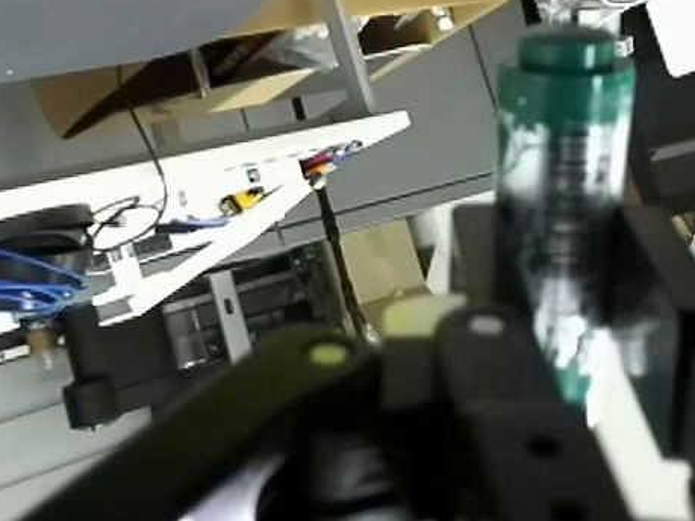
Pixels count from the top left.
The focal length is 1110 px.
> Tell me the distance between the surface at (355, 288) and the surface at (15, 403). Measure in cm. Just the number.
96.7
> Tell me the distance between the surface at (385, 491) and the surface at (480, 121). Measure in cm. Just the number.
328.6
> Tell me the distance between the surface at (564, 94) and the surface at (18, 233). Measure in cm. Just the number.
141.1
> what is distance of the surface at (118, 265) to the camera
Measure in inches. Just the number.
69.6
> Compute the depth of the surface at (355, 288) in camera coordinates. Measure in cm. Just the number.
321.8
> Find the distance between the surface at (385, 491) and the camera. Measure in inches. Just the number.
4.9
